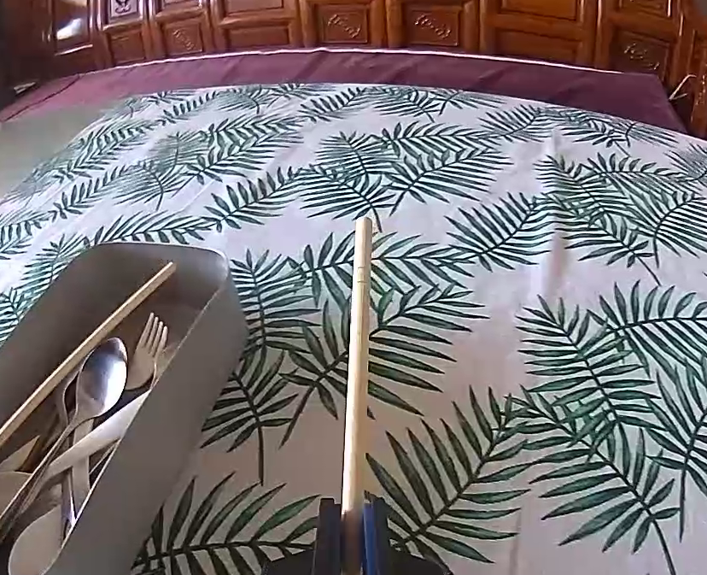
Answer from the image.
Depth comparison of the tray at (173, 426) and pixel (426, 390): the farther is pixel (426, 390).
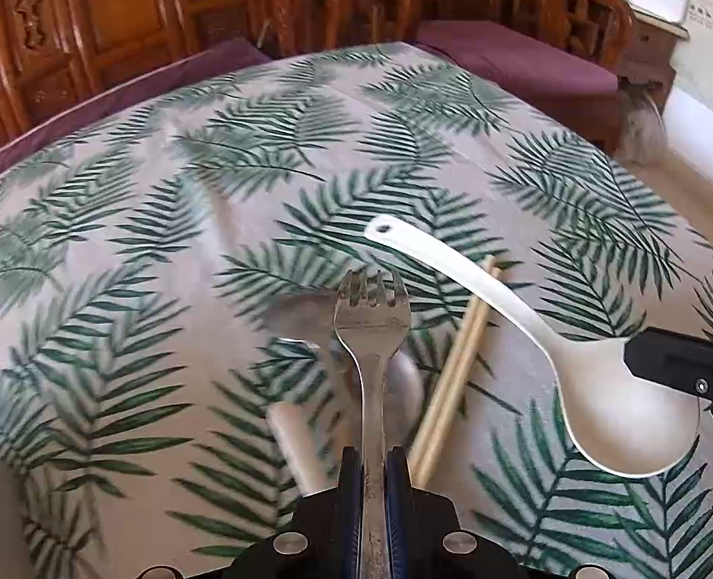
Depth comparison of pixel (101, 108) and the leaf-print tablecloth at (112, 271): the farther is pixel (101, 108).
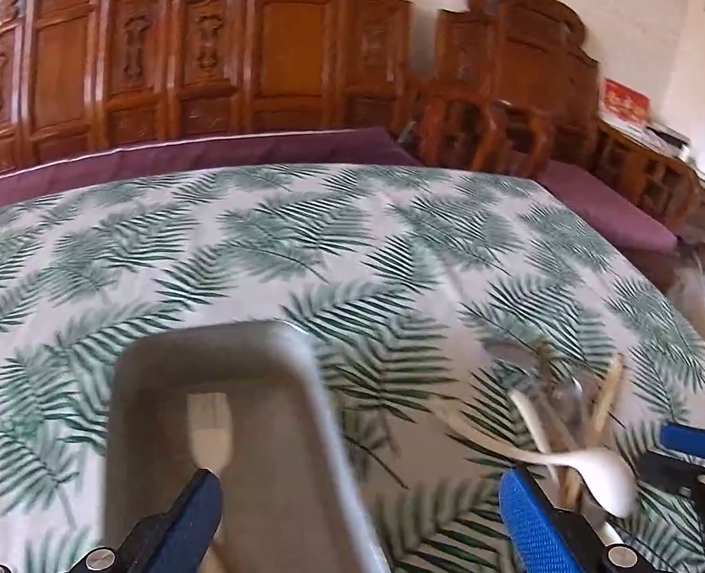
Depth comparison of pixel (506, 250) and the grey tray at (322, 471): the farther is pixel (506, 250).
